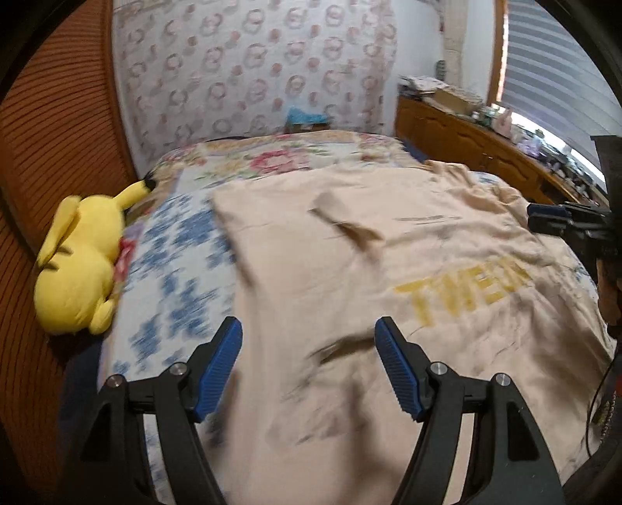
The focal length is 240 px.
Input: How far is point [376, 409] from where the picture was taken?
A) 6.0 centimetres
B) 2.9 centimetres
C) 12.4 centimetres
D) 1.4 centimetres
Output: C
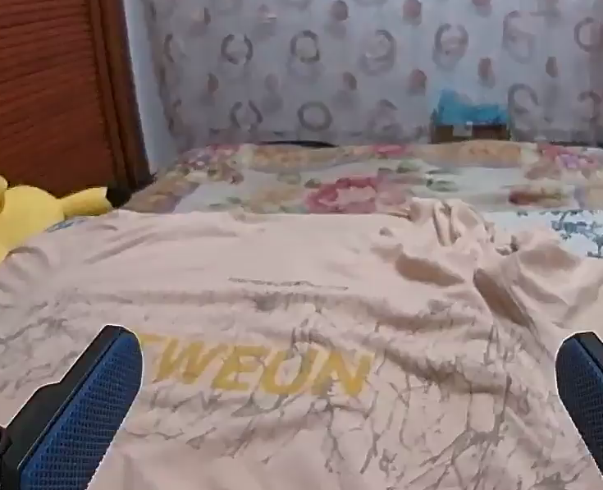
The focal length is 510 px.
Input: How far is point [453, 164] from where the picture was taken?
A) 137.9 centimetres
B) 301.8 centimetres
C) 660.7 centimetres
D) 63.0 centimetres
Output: A
